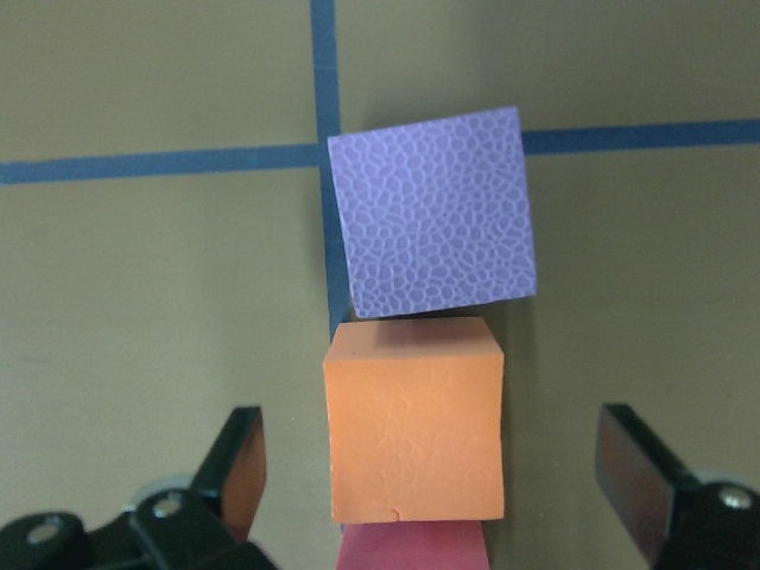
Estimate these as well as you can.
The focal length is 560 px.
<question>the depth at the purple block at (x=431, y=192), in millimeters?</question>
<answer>174 mm from the camera.</answer>
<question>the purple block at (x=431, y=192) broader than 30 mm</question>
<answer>Yep.</answer>
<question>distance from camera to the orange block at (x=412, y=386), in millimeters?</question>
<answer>It's roughly 187 mm from the lens.</answer>
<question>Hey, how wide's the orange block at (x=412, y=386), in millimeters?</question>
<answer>Approximately 58 mm.</answer>
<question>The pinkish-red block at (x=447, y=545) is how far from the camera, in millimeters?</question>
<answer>225 mm or so.</answer>
